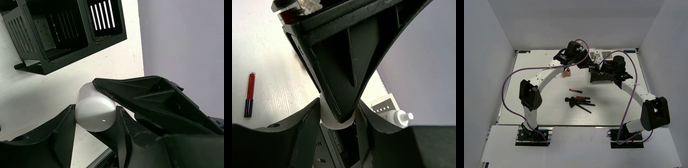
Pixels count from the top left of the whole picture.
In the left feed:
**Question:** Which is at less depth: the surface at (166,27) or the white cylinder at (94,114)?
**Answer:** the white cylinder at (94,114)

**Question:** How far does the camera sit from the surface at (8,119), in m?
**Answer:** 0.298 m

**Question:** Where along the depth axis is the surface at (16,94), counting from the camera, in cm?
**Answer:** 30.4 cm

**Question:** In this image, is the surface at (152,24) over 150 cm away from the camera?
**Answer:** no

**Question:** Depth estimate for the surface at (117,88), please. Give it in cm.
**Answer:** 14.3 cm

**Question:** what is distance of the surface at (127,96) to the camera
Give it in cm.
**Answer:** 13.7 cm

